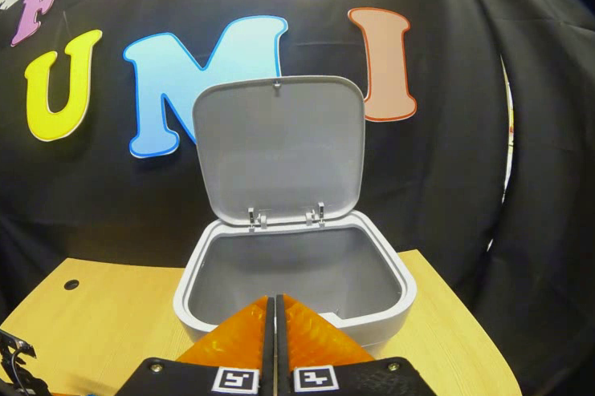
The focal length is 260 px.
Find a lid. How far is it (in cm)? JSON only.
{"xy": [276, 124], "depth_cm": 27.8}
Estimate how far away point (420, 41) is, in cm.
43.4
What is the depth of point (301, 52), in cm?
44.7
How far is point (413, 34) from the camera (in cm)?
42.8
